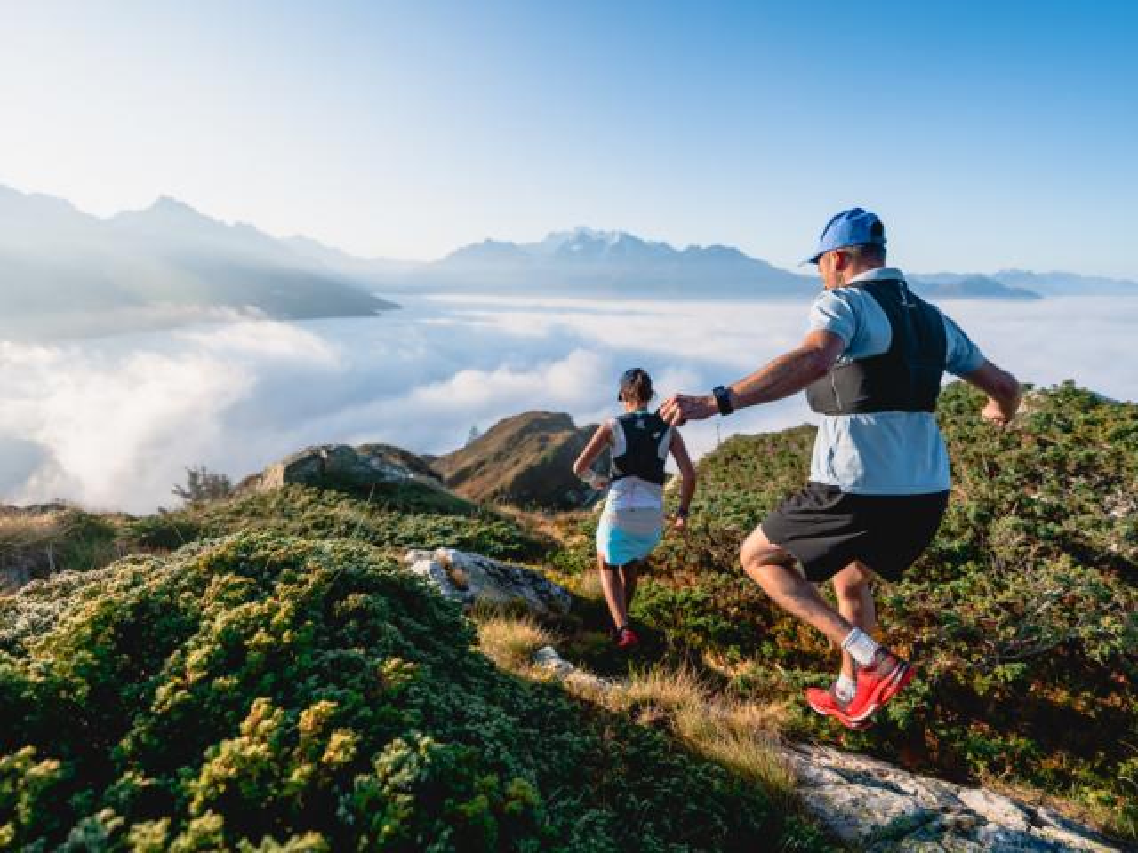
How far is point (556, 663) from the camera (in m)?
5.387
